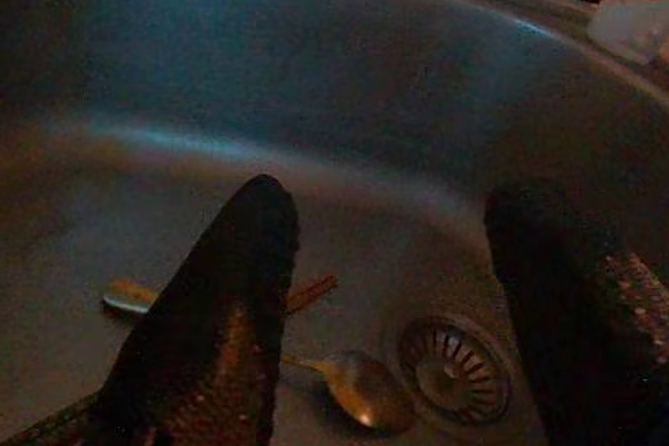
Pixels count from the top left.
the drain width: 8.0 centimetres.
